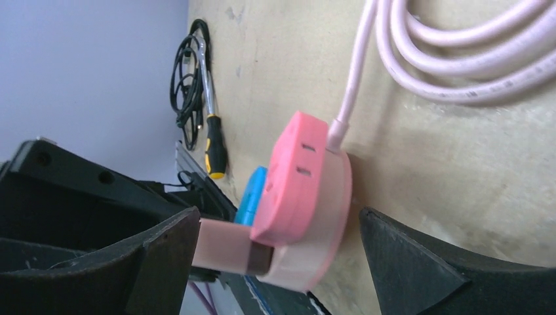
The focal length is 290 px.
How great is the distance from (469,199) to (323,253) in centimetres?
7.5

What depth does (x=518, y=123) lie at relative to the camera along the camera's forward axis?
0.12 meters

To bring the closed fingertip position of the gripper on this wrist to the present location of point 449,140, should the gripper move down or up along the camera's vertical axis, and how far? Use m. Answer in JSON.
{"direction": "up", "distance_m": 0.037}

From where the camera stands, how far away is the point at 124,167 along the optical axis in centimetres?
67.7

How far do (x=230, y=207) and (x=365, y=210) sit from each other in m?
0.29

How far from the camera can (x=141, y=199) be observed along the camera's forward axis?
0.577 feet

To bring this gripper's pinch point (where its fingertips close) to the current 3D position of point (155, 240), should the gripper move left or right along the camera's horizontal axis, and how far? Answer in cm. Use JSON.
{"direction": "left", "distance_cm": 4.2}

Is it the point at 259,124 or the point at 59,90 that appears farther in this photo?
the point at 59,90

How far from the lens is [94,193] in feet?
0.55

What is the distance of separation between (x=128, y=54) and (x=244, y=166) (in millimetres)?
448

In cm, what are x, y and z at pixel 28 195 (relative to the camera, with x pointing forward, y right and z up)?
(16.1, -14.6, -2.0)

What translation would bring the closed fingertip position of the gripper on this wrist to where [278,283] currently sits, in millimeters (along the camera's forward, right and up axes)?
(16, -1, -44)

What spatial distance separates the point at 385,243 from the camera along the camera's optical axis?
11.2 centimetres

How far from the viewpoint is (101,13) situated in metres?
0.57

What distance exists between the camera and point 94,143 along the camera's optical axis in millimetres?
634

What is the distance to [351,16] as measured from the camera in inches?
7.76

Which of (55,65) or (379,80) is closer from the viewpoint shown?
(379,80)

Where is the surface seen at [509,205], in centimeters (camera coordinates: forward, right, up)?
(12.0, 9.6, -1.9)

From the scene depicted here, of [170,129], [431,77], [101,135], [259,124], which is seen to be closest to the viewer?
[431,77]

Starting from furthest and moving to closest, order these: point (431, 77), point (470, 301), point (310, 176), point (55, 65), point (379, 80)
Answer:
point (55, 65) > point (379, 80) > point (431, 77) > point (310, 176) > point (470, 301)

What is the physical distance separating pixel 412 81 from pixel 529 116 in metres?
0.05

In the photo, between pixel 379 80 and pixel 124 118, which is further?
pixel 124 118

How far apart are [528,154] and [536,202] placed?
19 mm

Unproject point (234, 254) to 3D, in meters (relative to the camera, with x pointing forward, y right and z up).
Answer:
(0.157, -0.027, -0.051)

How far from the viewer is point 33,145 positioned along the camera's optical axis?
0.514 feet

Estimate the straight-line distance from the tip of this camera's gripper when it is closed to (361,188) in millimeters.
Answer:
71

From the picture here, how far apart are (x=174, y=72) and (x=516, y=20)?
24.21 inches
